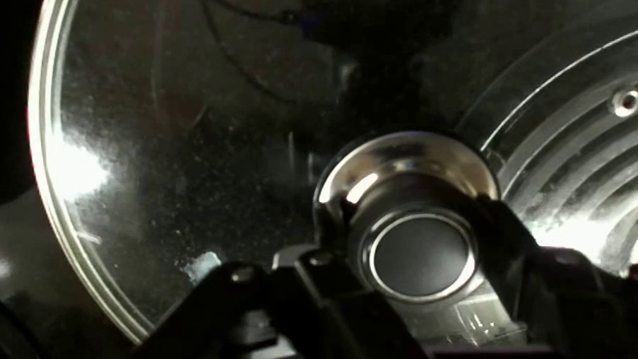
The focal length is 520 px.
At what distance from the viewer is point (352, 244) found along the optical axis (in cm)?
15.3

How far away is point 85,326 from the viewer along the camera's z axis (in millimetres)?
305

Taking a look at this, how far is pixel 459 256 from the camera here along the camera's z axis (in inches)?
5.98

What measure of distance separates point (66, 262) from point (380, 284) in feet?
0.669

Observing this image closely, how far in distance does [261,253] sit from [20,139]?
13.4cm

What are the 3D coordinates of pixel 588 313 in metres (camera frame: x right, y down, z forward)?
(0.050, 0.025, 0.096)

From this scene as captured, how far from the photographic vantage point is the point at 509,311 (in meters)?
0.144

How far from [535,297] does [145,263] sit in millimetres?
152

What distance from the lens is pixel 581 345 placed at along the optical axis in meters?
0.087

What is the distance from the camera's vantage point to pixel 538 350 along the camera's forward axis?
0.097 m

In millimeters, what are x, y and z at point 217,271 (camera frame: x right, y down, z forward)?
(-23, 21, 119)

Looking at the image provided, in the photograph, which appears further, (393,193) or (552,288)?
(393,193)

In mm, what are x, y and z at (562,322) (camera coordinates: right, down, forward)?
(45, 26, 95)

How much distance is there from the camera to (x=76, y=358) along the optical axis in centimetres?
31.8

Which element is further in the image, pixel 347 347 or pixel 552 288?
pixel 552 288

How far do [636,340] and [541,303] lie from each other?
0.028m

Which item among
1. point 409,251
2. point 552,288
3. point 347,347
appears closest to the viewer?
point 347,347

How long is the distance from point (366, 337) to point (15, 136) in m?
0.229

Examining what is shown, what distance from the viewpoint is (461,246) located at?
151 mm

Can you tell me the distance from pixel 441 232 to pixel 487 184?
0.031m

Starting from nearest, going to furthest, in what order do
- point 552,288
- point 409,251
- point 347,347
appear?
1. point 347,347
2. point 552,288
3. point 409,251

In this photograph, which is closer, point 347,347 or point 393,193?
point 347,347

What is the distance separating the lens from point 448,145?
169 millimetres
